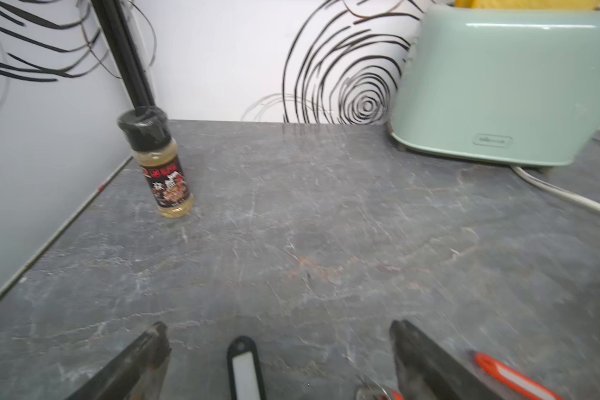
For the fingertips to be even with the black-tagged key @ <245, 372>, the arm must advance 3 cm.
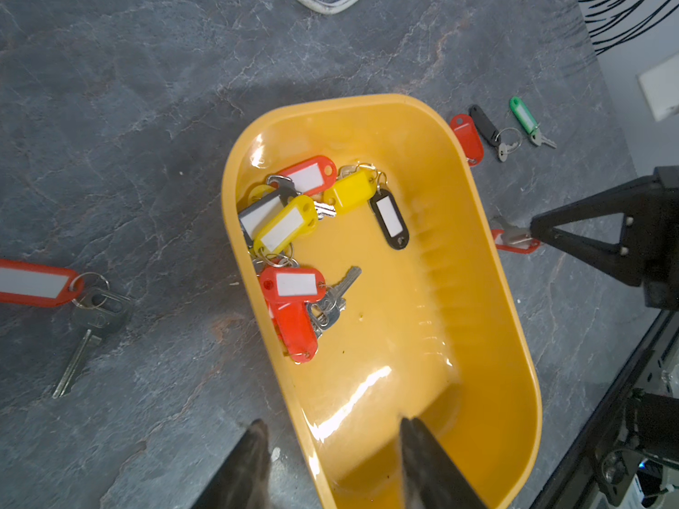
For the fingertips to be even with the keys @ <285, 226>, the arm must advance 12 cm.
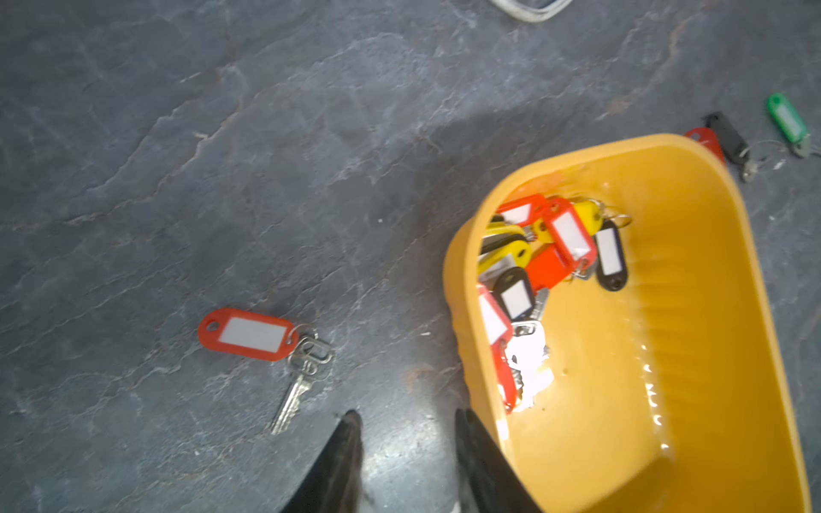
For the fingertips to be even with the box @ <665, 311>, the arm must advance 9 cm.
